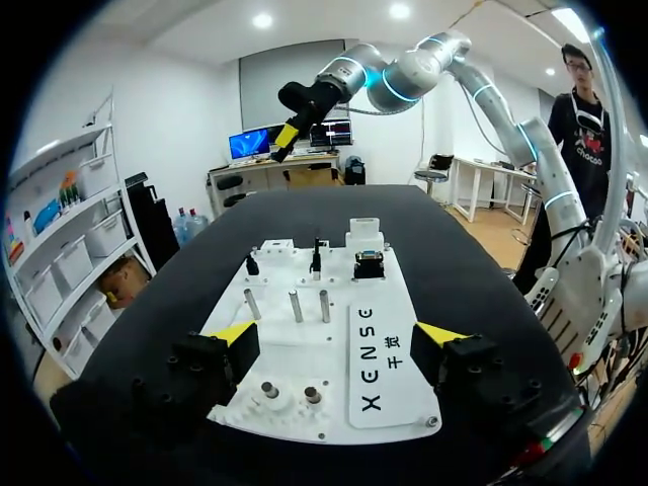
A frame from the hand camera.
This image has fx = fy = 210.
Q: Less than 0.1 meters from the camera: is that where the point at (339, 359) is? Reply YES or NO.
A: NO.
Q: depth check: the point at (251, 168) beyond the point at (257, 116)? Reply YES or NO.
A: NO.
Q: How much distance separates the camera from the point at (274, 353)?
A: Roughly 0.18 meters.
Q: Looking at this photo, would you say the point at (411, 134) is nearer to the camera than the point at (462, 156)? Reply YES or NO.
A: NO.
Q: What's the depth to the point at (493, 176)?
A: Roughly 2.54 meters.
